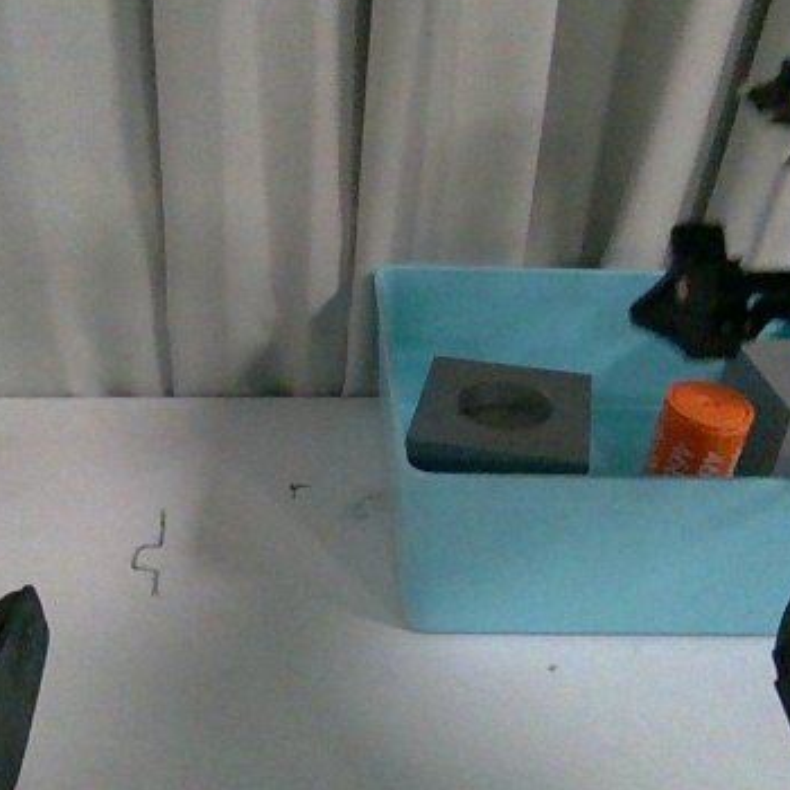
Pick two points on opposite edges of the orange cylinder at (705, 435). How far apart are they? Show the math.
True size ≈ 4.2 cm
Edges: (658, 420), (741, 448)
Apparent size = √((741 - 658)² + (448 - 420)²) = 88 px
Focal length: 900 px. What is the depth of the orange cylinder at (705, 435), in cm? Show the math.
Depth = focal length · true size / apparent size = 900 · 4.2 / 88 = 43.0 cm
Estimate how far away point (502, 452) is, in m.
0.434
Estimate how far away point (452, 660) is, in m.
0.440
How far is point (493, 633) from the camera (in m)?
0.451
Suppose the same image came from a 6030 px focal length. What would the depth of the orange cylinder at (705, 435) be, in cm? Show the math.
Depth = focal length · true size / apparent size = 6030 · 4.2 / 88 = 287.8 cm
